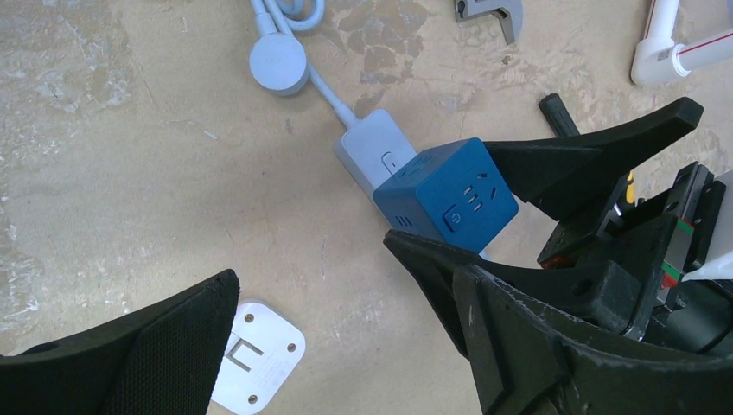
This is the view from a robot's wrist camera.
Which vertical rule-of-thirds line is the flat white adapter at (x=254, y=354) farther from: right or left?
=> right
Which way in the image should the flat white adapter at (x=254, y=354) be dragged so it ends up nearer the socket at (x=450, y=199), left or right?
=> right
